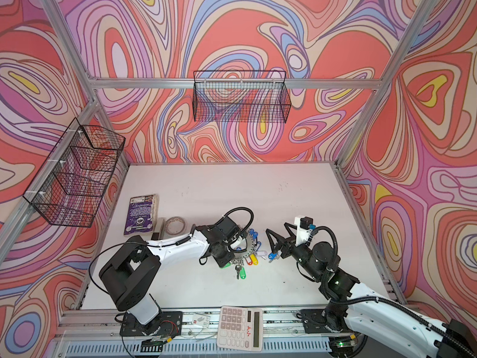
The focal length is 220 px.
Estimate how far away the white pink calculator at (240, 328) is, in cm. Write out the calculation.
Endpoints: (216, 327), (263, 329)
True span ≈ 15.0 cm
Apparent span = sqrt((263 - 216)^2 + (329 - 327)^2) = 47 px
Distance = focal length * true span / apparent span = 220 * 15.0 / 47 = 70.2 cm
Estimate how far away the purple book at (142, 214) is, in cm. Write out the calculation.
Endpoints: (127, 213), (157, 215)
True span ≈ 14.0 cm
Apparent span = sqrt((157 - 127)^2 + (215 - 213)^2) = 30 px
Distance = focal length * true span / apparent span = 220 * 14.0 / 30 = 102.7 cm
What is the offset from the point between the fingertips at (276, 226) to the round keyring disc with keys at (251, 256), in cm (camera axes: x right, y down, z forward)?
-7.3, 13.9, 11.6
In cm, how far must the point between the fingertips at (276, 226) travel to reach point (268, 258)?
18.9
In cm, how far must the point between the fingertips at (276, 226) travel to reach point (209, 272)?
31.5
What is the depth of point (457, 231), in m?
0.644
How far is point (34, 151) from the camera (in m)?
0.667
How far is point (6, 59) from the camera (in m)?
0.589
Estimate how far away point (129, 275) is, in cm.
46.2
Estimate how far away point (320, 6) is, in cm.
76.6
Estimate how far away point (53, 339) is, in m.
0.714
